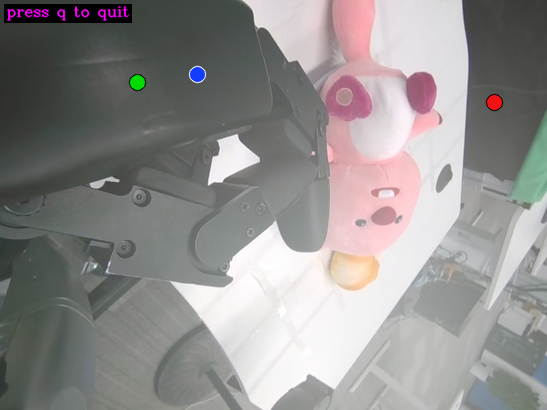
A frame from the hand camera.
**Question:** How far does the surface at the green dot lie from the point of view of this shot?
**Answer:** 6.0 cm

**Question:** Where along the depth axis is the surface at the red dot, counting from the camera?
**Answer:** 83.7 cm

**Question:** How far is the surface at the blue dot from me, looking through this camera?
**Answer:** 6.8 cm

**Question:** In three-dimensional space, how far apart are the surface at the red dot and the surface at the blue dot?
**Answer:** 97.6 cm

